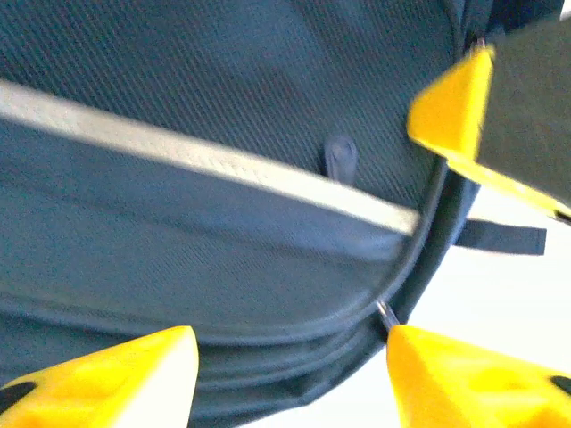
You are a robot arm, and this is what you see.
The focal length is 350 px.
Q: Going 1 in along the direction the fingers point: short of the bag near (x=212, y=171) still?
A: yep
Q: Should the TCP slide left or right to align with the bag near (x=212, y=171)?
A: left
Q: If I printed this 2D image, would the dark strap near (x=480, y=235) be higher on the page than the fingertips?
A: yep
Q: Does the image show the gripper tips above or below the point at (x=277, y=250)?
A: below
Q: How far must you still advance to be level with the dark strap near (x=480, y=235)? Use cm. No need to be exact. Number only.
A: 17
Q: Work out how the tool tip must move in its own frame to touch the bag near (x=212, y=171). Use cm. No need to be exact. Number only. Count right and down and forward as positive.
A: -3, -3, +5
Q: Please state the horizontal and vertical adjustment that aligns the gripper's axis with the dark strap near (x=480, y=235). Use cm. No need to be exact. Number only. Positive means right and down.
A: +15, +6
